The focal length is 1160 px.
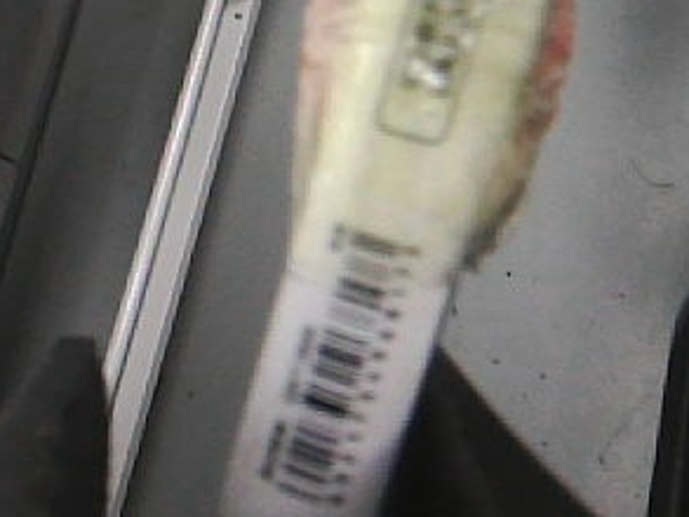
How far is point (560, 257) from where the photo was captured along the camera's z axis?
1.03 metres

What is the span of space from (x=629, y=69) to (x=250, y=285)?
39.1cm

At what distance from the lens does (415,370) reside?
0.10 meters

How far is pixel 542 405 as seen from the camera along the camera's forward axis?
40.05 inches

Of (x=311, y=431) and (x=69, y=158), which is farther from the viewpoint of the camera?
(x=69, y=158)

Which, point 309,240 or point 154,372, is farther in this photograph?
point 154,372

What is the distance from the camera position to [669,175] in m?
1.03

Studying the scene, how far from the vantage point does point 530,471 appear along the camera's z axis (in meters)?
0.09

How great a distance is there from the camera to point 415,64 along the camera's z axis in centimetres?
9.3

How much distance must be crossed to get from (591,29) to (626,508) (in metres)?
0.41

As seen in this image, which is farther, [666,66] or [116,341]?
[666,66]

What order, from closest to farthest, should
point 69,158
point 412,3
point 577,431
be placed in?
point 412,3 < point 577,431 < point 69,158

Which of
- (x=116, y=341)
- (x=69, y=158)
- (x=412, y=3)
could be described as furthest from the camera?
(x=69, y=158)

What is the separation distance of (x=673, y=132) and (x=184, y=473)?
52.1cm

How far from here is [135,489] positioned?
105.2 cm

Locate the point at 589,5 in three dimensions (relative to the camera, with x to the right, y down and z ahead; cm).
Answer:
(22.4, -23.1, 106.6)

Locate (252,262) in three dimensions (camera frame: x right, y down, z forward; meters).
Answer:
(-0.084, 0.004, 1.067)

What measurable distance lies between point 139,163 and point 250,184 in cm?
10.9

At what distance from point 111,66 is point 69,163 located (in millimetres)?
103

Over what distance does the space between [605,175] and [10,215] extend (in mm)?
536

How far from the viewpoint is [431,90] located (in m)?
0.09

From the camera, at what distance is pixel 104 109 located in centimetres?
109.8

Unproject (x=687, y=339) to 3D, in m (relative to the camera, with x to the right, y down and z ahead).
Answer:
(0.265, 0.060, 0.951)
